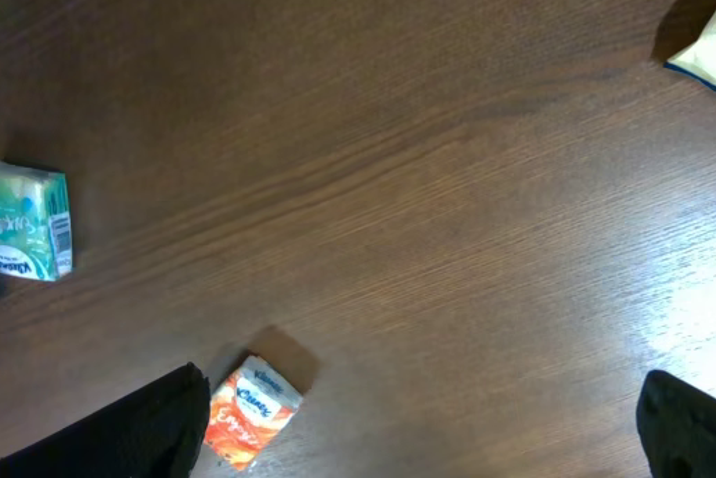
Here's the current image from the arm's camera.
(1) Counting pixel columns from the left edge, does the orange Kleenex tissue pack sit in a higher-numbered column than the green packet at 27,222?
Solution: yes
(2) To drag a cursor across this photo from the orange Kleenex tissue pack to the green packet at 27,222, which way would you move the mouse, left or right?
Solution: left
